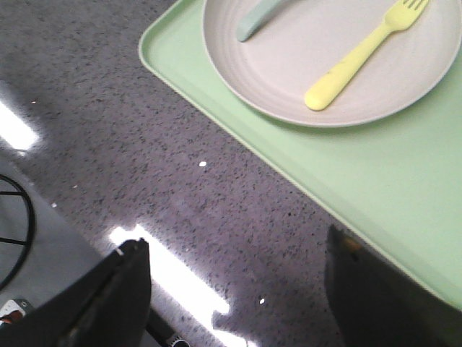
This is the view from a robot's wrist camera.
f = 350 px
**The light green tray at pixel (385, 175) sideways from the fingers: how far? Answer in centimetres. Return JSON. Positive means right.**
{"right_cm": 12.3}

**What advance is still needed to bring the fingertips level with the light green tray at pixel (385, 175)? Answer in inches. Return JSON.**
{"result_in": 6.8}

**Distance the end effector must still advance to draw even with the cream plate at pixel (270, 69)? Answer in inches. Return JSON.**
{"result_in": 9.7}

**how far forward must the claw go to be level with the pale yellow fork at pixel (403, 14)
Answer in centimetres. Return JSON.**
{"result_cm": 26.5}

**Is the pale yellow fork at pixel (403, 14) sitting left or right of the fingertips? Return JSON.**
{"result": "right"}

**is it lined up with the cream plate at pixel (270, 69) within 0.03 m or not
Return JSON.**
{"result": false}

